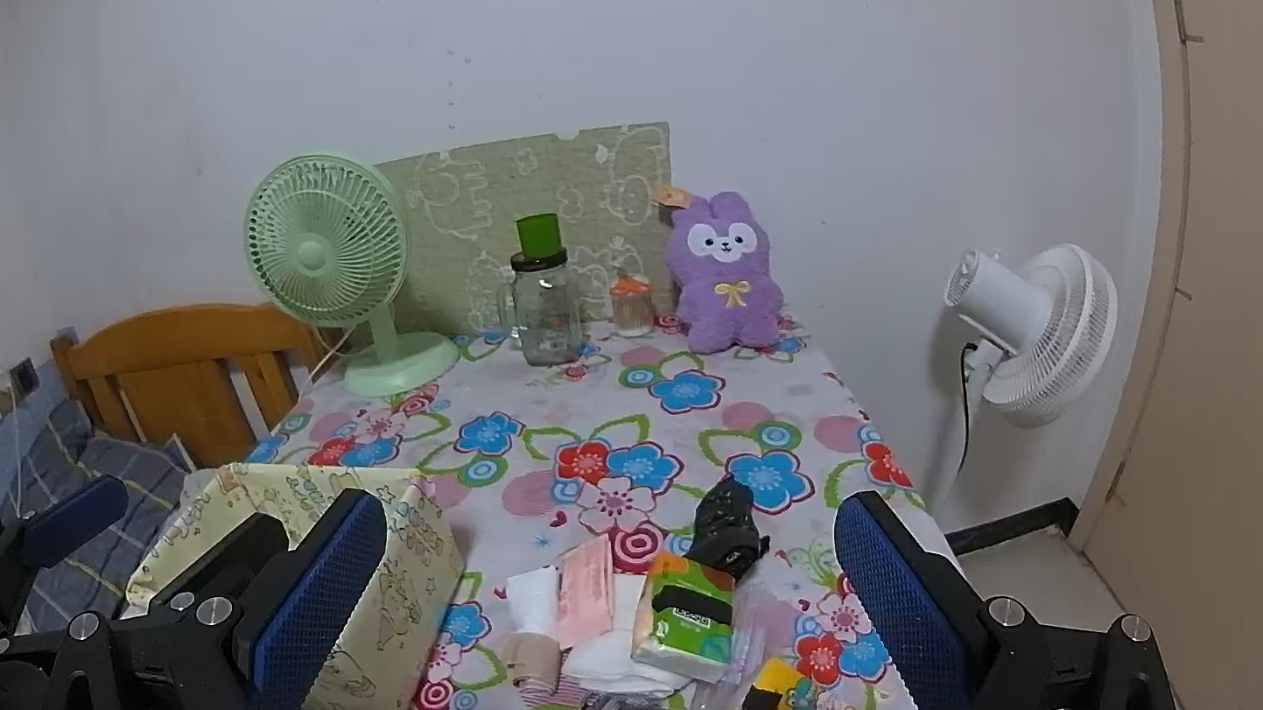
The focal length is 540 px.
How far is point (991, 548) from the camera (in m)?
1.04
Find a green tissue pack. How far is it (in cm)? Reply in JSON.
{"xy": [684, 613], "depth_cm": 26.0}
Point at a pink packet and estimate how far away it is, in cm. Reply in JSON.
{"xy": [589, 586], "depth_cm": 32.5}
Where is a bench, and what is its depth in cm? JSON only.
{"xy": [528, 439], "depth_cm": 53.2}
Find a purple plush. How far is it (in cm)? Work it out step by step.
Pixel: (725, 274)
Endpoints: (678, 283), (769, 264)
Span in pixels = √((769 - 678)² + (283 - 264)²) = 93 px
Physical span ≈ 12.1 cm
Depth = focal length × physical span / span in pixels = 540 × 12.1 / 93 = 70.3 cm
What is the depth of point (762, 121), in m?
0.69
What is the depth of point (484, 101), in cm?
68.1
